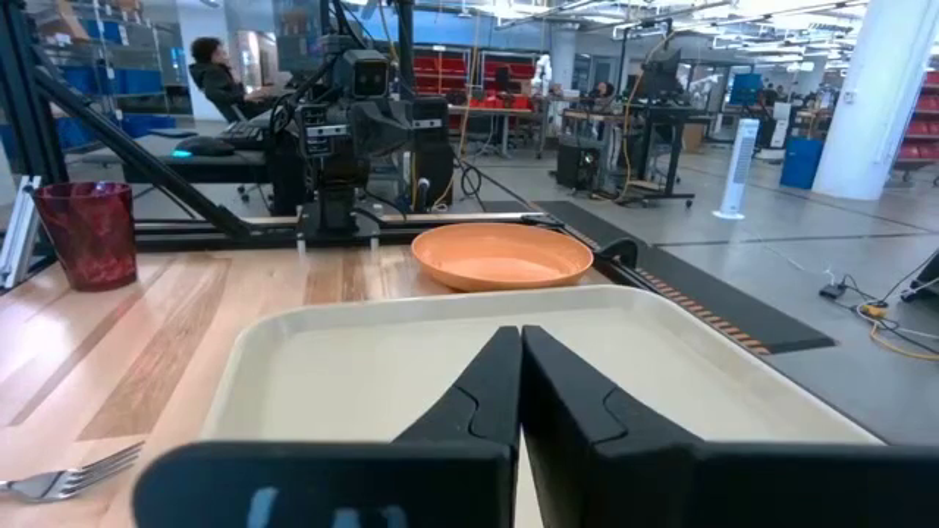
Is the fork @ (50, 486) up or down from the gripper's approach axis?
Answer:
Down.
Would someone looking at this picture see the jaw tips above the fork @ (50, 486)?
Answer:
Yes.
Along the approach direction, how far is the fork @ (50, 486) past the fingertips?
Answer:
13.5 centimetres.
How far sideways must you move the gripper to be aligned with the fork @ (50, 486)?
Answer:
28.0 centimetres to the left.
